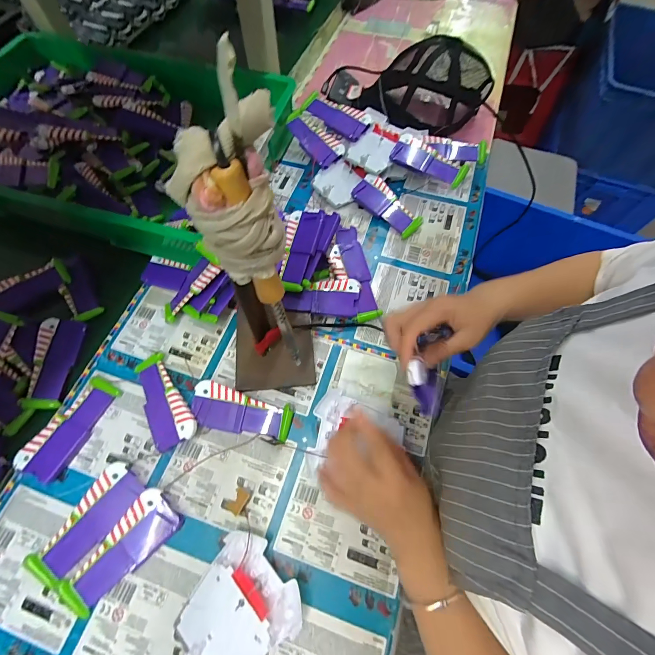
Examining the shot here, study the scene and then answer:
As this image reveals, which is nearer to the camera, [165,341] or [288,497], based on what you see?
[288,497]

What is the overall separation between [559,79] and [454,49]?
1.10 metres

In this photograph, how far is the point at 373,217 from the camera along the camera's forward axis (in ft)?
1.75

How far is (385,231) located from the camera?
0.53m

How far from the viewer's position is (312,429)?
411mm

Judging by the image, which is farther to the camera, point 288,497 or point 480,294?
point 288,497

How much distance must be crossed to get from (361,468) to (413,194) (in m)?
0.45

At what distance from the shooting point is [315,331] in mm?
463

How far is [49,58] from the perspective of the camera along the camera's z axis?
0.61 meters

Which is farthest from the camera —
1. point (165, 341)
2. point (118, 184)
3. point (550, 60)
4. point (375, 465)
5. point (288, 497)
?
point (550, 60)

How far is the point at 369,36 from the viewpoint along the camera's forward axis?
0.78m

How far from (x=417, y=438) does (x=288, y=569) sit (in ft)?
0.65

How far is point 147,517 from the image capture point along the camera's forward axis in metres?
0.35

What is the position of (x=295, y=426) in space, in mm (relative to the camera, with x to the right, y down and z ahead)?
(-39, 121, 411)

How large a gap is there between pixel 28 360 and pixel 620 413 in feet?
2.02

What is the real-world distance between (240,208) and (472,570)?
0.29 m

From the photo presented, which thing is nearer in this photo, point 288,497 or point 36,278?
point 288,497

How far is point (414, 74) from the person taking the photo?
2.098 ft

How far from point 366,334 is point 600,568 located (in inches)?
12.67

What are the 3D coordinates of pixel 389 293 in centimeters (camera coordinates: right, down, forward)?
(9.0, -5.0, 49.2)

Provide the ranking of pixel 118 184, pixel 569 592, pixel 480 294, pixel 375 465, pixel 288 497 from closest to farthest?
1. pixel 569 592
2. pixel 375 465
3. pixel 480 294
4. pixel 288 497
5. pixel 118 184

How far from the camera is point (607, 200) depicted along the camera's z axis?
126.2 centimetres

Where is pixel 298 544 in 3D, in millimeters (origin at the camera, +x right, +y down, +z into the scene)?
(-31, 233, 359)
